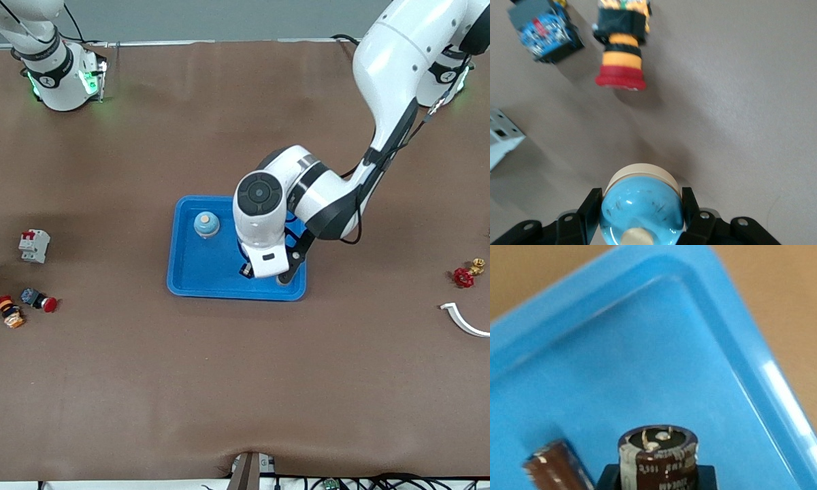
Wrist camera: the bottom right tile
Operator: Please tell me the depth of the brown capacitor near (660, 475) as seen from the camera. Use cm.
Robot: 13.3cm
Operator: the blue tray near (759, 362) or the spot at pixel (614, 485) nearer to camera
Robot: the spot at pixel (614, 485)
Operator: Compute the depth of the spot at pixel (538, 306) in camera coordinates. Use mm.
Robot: 221mm
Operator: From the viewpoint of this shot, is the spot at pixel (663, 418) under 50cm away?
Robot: yep
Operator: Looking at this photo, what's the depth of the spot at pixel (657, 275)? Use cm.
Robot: 23.4cm
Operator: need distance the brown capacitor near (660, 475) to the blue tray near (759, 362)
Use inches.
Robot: 4.1in
